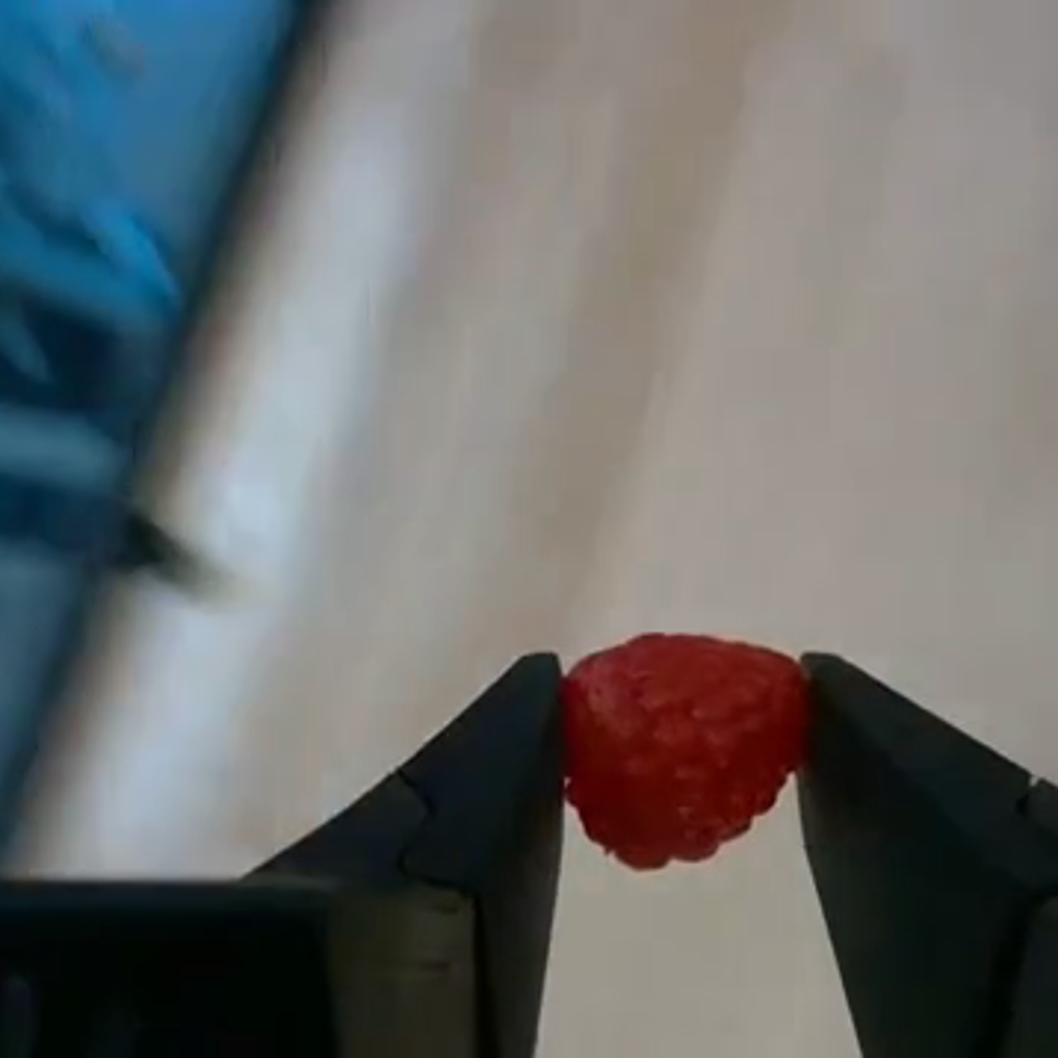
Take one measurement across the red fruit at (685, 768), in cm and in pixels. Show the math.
Real size ≈ 2.2 cm
Endpoints: (685, 636), (685, 858)
Size in the image = 858 - 636 = 222 px
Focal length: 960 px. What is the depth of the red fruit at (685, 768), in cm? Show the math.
Distance = focal length × real size / size in the image = 960 × 2.2 / 222 = 9.5 cm
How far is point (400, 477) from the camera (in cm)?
32.1
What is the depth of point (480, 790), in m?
0.072
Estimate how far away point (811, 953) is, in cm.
8.1
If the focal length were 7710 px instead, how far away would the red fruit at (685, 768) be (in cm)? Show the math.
Distance = focal length × real size / size in the image = 7710 × 2.2 / 222 = 76.4 cm
